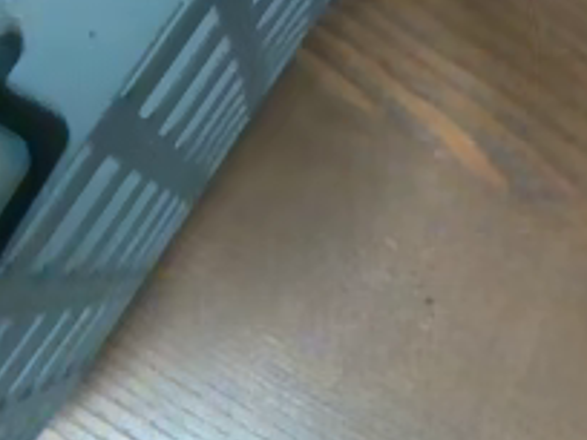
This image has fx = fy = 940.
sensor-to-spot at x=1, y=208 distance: 160 mm
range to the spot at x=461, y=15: 388 mm
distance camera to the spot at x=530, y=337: 371 mm
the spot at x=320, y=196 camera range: 385 mm
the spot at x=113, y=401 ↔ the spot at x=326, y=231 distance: 102 mm
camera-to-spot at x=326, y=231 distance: 384 mm
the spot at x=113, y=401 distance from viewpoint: 384 mm
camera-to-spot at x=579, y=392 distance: 367 mm
